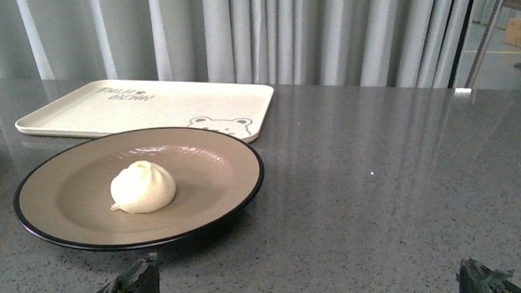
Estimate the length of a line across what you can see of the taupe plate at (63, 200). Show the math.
True size ≈ 21.6 cm
Opposite edges: (16, 210), (262, 167)
Size in pixels = √((262 − 16)² + (210 − 167)²) = 250 px
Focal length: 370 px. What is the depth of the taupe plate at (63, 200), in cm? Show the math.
Distance from the camera = focal length × true size / size in pixels = 370 × 21.6 / 250 = 32.0 cm
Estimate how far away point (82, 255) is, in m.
0.33
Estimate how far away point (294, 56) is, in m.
0.78
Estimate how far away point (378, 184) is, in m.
0.43
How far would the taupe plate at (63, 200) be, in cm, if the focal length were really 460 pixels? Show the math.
Distance from the camera = focal length × true size / size in pixels = 460 × 21.6 / 250 = 39.7 cm
